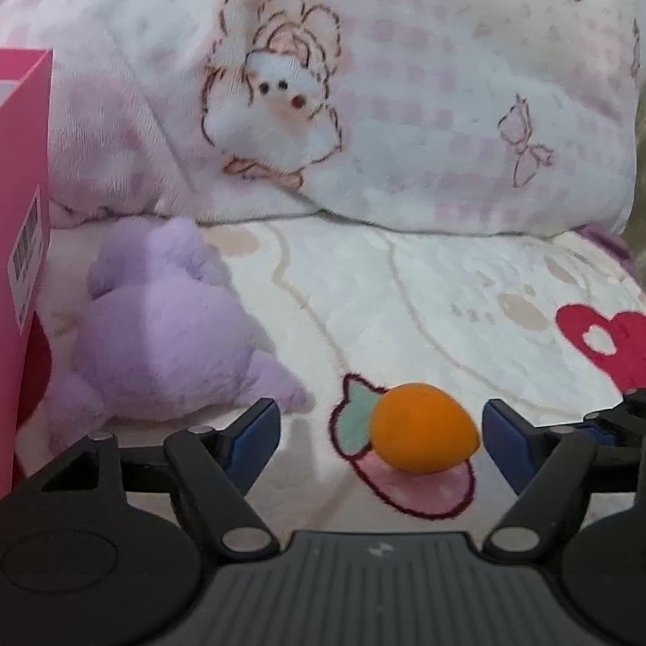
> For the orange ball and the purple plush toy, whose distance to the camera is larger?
I think the orange ball.
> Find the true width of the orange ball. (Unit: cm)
Just about 4 centimeters.
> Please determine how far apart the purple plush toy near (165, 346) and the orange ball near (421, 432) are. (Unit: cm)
Roughly 10 centimeters.
